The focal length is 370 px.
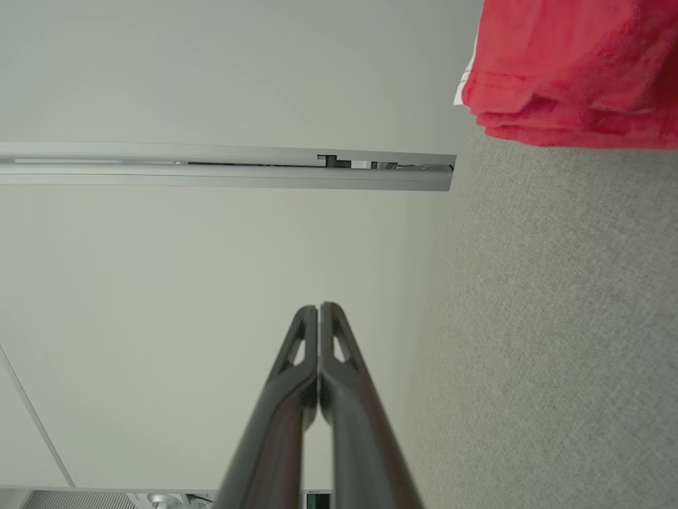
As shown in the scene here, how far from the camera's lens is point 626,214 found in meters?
0.154

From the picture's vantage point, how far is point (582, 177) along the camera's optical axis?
7.08 inches

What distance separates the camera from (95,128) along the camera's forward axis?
0.645 m

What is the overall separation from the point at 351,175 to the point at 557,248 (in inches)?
20.55

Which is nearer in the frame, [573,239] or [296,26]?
[573,239]

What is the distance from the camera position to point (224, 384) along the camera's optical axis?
2.789 ft

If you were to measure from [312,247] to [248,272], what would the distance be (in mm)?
144

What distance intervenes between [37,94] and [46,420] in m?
0.776

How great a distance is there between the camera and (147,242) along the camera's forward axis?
2.370 ft

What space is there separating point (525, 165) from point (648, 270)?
0.110 m

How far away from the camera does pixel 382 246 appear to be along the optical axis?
29.25 inches

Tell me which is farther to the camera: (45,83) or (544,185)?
(45,83)

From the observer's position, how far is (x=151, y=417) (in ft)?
2.874

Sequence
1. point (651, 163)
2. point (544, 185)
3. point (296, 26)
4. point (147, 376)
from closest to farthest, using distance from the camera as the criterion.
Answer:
1. point (651, 163)
2. point (544, 185)
3. point (296, 26)
4. point (147, 376)

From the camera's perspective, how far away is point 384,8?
59.6cm

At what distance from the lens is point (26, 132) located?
63.9 centimetres

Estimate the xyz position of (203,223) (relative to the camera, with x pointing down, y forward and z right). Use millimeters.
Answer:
(-60, 719, -264)

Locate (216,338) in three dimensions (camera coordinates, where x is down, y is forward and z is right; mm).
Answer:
(187, 807, -275)

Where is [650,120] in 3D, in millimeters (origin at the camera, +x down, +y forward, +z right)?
(-40, 117, 93)

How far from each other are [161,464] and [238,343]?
461 millimetres

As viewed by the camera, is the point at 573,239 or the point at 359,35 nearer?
the point at 573,239

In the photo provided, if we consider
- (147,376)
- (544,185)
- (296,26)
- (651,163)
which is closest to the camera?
(651,163)

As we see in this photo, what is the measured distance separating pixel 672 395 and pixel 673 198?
6.9cm
